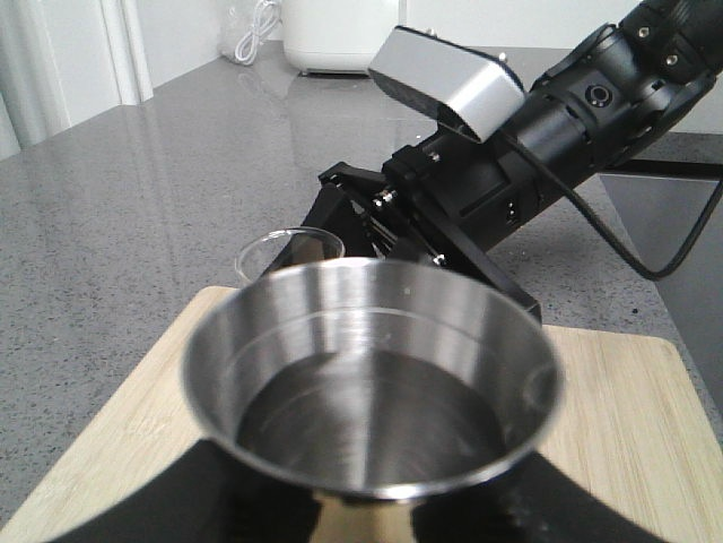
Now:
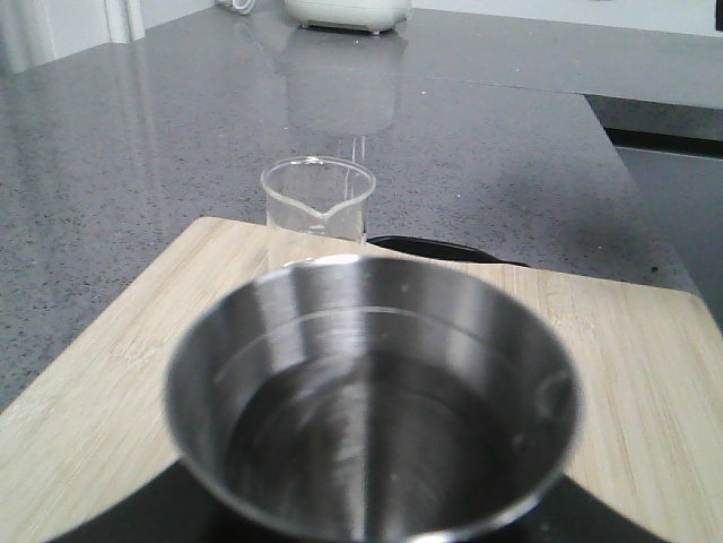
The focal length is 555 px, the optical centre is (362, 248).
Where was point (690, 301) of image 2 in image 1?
[663, 347]
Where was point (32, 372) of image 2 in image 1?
[56, 449]
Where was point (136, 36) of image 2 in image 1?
[144, 97]
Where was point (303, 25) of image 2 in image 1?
[303, 73]
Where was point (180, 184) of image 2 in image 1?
[187, 250]
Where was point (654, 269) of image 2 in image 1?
[635, 311]
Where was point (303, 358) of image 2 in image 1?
moved
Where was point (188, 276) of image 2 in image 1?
hidden
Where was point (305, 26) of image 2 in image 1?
[305, 74]
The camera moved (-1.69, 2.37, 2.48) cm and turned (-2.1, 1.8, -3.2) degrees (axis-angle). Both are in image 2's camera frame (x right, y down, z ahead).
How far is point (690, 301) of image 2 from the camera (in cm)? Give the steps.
In image 1: (663, 347)
Lens distortion: small
Without the rotation = (663, 347) rotated by (2.1, -1.8, 3.2) degrees = (634, 340)
Parallax in x = 634 - 690 = -56 px
Pixels from centre = 634 - 362 = 272 px
Depth = (focal length * move right - pixels from centre * move ahead) / parallax = (555 * (-1.69) - 272 * 2.48) / (-56) = (-937.95 - 674.56) / (-56) = -1612.51 / (-56) = 28.8 cm
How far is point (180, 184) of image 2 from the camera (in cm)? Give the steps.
In image 1: (187, 250)
Lens distortion: small
Without the rotation = (187, 250) rotated by (2.1, -1.8, 3.2) degrees = (168, 219)
Parallax in y = 219 - 184 = 35 px
Pixels from centre = 219 - 248 = -29 px
Depth = (focal length * move down - pixels from centre * move ahead) / parallax = (555 * 2.37 - (-29) * 2.48) / 35 = (1315.35 - (-71.92)) / 35 = 1387.27 / 35 = 39.6 cm
